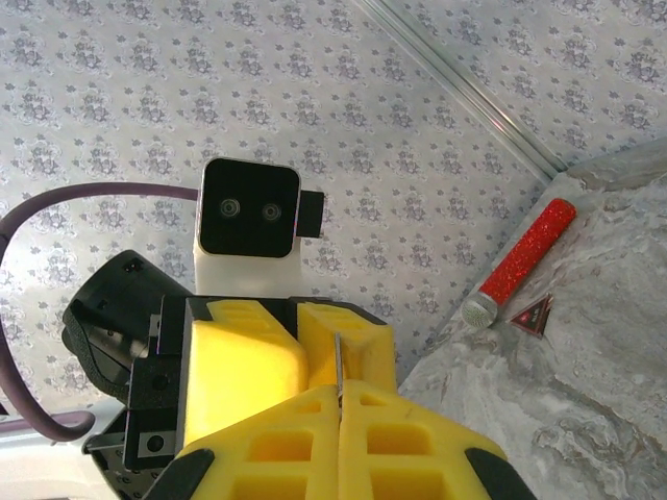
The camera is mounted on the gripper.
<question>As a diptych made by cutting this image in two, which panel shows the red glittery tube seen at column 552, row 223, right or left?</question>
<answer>right</answer>
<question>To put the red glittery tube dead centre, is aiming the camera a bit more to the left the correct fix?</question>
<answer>no</answer>
